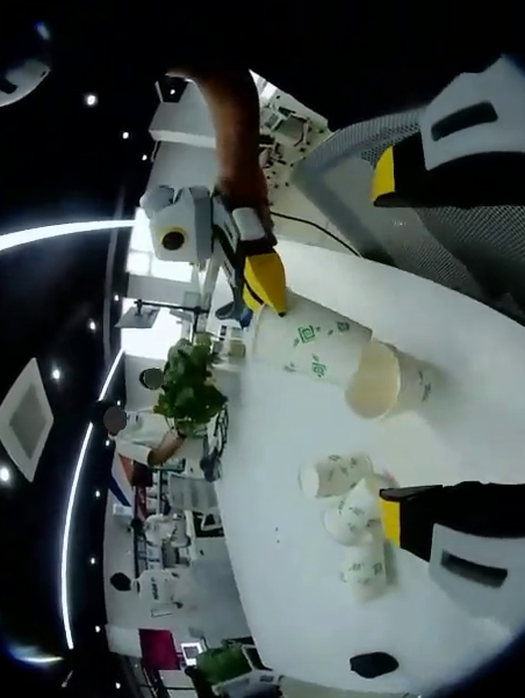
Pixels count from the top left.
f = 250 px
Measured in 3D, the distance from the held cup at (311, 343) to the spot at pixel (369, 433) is 21 cm.
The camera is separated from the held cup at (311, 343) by 18 cm.
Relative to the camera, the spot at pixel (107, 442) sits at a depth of 502 cm.
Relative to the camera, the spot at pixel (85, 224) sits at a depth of 233 cm.
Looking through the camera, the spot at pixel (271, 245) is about 19 cm away.
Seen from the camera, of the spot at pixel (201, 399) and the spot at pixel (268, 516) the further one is the spot at pixel (201, 399).
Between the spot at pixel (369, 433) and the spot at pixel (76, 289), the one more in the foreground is the spot at pixel (369, 433).
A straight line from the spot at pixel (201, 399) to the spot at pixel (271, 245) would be 74 cm long.
